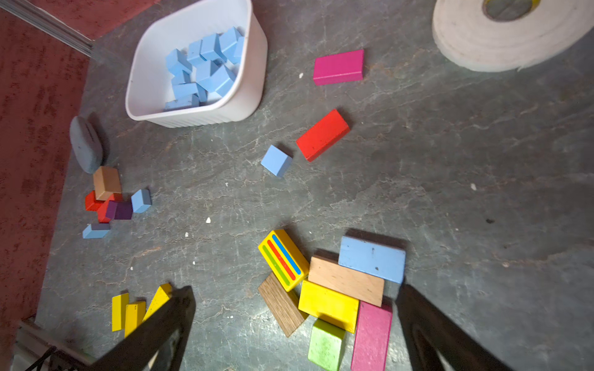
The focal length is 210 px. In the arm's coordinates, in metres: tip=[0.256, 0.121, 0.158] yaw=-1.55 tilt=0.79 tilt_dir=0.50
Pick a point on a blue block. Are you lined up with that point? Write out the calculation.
Blue block: pixel (376, 259)
Spot straight below the gripper: (349, 263)
Error right in the image ≈ 0.026 m
Error up in the image ≈ 0.005 m
Image right, in the arm's axes = (cos(yaw), sin(yaw)) = (cos(-1.55), sin(-1.55)) = (0.021, -1.000)
Image up, in the arm's axes = (-sin(yaw), cos(yaw)) = (1.000, 0.021)
Move = error right * image right + error up * image up = 0.026 * (0.021, -1.000) + 0.005 * (1.000, 0.021) = (0.006, -0.026) m
Goal = tip + move = (0.256, 0.121) + (0.006, -0.026) = (0.262, 0.095) m
Length of the move = sqrt(0.006^2 + (-0.026)^2) = 0.027 m
Lined up (within 0.02 m)? 0.027 >= 0.02, so no
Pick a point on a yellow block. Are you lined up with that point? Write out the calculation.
Yellow block: pixel (324, 303)
Spot straight below the gripper: (349, 263)
Error right in the image ≈ -0.027 m
Error up in the image ≈ -0.037 m
Image right, in the arm's axes = (cos(yaw), sin(yaw)) = (cos(-1.55), sin(-1.55)) = (0.021, -1.000)
Image up, in the arm's axes = (-sin(yaw), cos(yaw)) = (1.000, 0.021)
Move = error right * image right + error up * image up = -0.027 * (0.021, -1.000) + (-0.037) * (1.000, 0.021) = (-0.038, 0.026) m
Goal = tip + move = (0.256, 0.121) + (-0.038, 0.026) = (0.218, 0.147) m
Length of the move = sqrt((-0.038)^2 + 0.026^2) = 0.046 m
Lined up (within 0.02 m)? 0.046 >= 0.02, so no
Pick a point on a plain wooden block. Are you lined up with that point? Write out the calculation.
Plain wooden block: pixel (281, 300)
Spot straight below the gripper: (349, 263)
Error right in the image ≈ -0.077 m
Error up in the image ≈ -0.041 m
Image right, in the arm's axes = (cos(yaw), sin(yaw)) = (cos(-1.55), sin(-1.55)) = (0.021, -1.000)
Image up, in the arm's axes = (-sin(yaw), cos(yaw)) = (1.000, 0.021)
Move = error right * image right + error up * image up = -0.077 * (0.021, -1.000) + (-0.041) * (1.000, 0.021) = (-0.043, 0.076) m
Goal = tip + move = (0.256, 0.121) + (-0.043, 0.076) = (0.213, 0.197) m
Length of the move = sqrt((-0.043)^2 + 0.076^2) = 0.087 m
Lined up (within 0.02 m)? 0.087 >= 0.02, so no
